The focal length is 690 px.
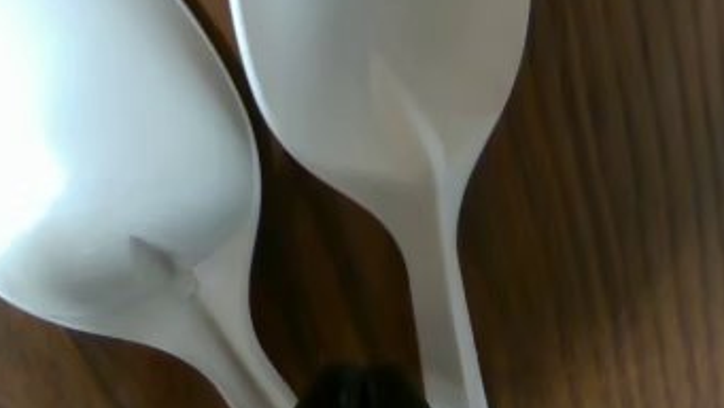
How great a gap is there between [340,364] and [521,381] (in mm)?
40

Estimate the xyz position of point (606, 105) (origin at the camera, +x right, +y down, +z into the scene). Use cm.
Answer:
(4.0, -1.6, 11.1)

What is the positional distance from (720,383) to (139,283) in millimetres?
123

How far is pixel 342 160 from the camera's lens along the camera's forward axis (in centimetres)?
8.8

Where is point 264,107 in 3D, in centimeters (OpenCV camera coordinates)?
(-1.2, -1.2, 8.2)

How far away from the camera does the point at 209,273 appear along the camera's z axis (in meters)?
0.093

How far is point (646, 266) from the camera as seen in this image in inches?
5.02

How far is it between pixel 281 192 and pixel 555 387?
68mm

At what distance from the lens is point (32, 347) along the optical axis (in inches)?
3.51

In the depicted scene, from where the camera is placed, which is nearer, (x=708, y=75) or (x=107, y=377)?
(x=107, y=377)

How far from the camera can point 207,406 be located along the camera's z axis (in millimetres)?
102

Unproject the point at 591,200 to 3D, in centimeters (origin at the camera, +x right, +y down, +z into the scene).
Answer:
(3.9, -0.1, 11.7)

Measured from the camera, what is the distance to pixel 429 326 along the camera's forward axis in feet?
0.367

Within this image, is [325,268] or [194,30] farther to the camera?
[325,268]

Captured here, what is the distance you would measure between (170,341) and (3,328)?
2.1 cm

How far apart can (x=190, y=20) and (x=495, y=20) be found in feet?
0.129

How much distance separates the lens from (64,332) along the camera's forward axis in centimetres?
9.0

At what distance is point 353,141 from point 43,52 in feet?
0.124

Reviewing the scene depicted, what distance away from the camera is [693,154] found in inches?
4.81

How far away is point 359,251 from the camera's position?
10.3 cm

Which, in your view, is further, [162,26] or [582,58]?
[582,58]
